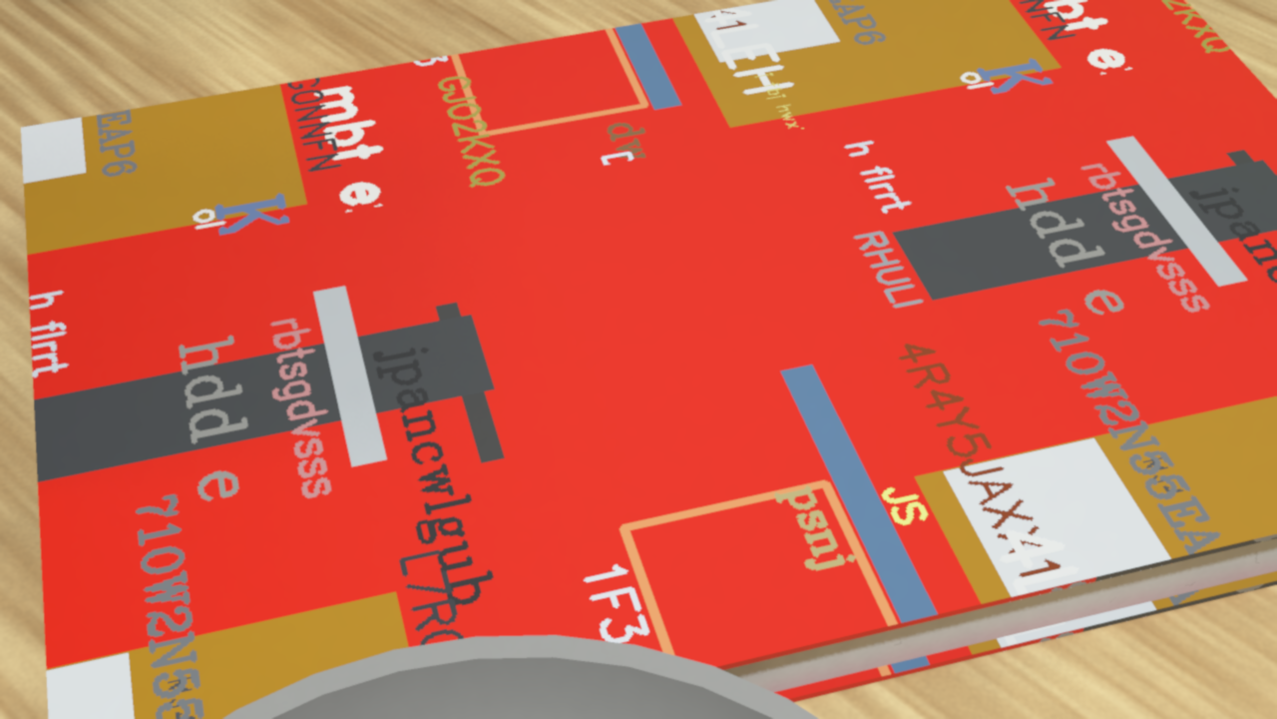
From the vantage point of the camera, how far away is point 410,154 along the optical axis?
29.6cm

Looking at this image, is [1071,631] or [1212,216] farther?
[1212,216]

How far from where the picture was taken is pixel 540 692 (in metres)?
0.20

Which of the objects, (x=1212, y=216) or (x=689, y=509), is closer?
(x=689, y=509)

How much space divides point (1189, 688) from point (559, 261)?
0.362 feet

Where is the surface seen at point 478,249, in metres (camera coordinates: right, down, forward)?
(-0.025, -0.017, 0.279)

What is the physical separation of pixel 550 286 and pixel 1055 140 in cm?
8.9

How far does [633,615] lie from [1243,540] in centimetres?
8.0

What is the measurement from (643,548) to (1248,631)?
8.0 cm

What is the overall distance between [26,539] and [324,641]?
0.181ft

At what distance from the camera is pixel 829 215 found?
0.929ft

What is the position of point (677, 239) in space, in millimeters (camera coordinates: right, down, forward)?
(6, -19, 279)

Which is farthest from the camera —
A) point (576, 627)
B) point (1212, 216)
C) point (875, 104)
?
point (875, 104)

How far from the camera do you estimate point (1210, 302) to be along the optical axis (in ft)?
0.88

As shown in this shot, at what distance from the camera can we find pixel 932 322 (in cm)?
26.5

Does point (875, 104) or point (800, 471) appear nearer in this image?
point (800, 471)

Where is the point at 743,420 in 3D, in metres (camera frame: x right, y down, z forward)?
(0.015, 0.009, 0.251)

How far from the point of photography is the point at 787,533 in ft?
0.77

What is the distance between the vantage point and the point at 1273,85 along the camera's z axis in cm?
32.6

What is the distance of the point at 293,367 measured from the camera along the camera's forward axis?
0.853 feet

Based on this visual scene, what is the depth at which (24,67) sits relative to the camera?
13.25 inches

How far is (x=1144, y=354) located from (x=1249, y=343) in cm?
1.6

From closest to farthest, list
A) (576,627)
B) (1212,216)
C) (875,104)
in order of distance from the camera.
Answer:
1. (576,627)
2. (1212,216)
3. (875,104)
